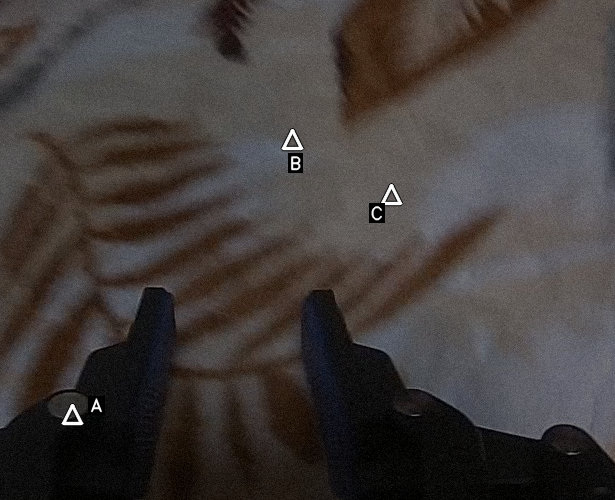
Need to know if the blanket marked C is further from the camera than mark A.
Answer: yes
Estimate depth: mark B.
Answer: Its depth is about 19.3cm.
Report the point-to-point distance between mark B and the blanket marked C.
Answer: 4.9cm
